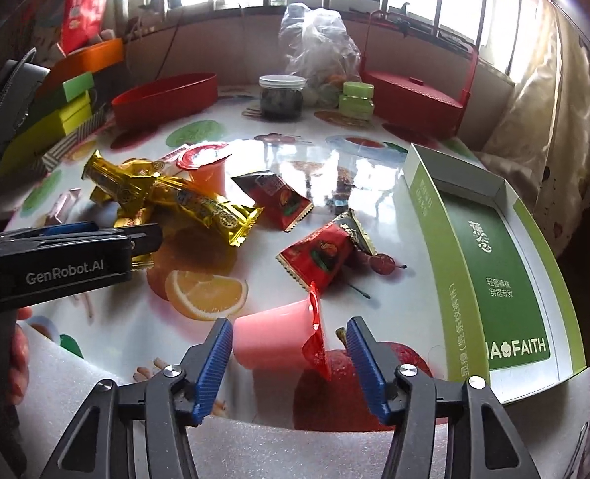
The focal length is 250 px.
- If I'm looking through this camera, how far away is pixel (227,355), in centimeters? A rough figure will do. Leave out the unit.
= 10
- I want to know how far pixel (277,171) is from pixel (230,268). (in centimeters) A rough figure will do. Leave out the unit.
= 12
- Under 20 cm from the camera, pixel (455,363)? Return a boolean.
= True
